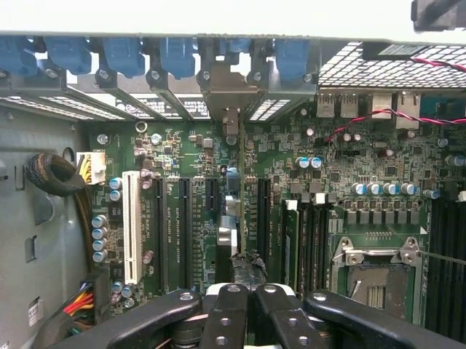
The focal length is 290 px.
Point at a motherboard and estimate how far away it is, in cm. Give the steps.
Location: (328, 212)
Edge pixels: (93, 205), (430, 215)
Size in pixels = √((430 − 93)² + (215 − 205)²) = 337 px
True size ≈ 27.2 cm
Depth = focal length × true size ÷ size in pixels = 290 × 27.2 ÷ 337 = 23.4 cm
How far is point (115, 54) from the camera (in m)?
0.10
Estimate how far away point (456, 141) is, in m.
0.23
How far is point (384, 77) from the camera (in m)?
0.17
